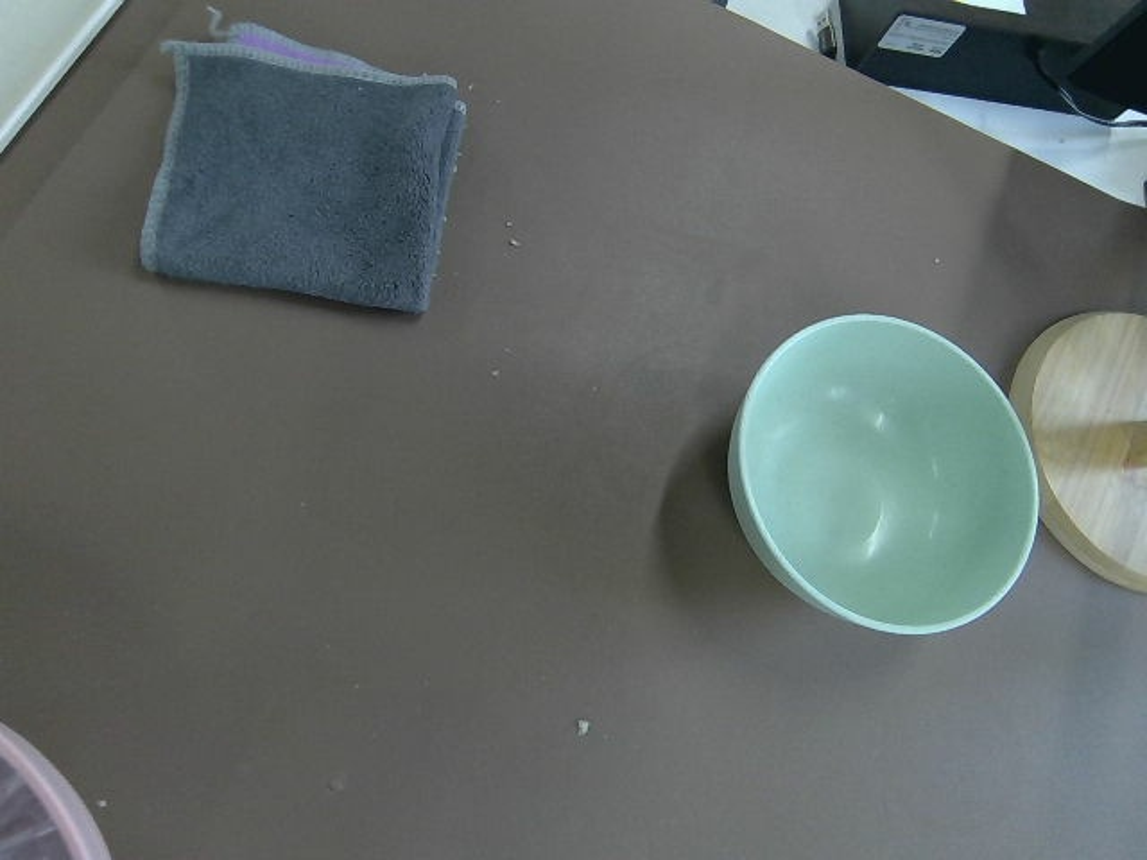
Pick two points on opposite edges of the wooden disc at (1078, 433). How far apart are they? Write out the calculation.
Actual size ~ 12.9 cm
Edges: (1078, 316), (1078, 559)
Size in the image = 559 - 316 = 243 px
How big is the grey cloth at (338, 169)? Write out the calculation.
Actual size ~ 12.6 cm
Edges: (165, 144), (449, 186)
Size in the image = sqrt((449 - 165)**2 + (186 - 144)**2) = 287 px
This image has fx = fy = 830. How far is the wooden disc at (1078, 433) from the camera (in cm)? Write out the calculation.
Depth = focal length * actual size / size in the image = 830 * 12.9 / 243 = 44.1 cm
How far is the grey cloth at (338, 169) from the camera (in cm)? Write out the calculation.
Depth = focal length * actual size / size in the image = 830 * 12.6 / 287 = 36.4 cm
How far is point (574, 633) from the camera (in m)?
0.351
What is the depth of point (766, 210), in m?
0.433
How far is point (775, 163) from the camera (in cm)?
44.2
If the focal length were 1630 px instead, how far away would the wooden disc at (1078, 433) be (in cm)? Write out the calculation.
Depth = focal length * actual size / size in the image = 1630 * 12.9 / 243 = 86.5 cm
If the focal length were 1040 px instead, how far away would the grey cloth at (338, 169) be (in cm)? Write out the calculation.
Depth = focal length * actual size / size in the image = 1040 * 12.6 / 287 = 45.7 cm
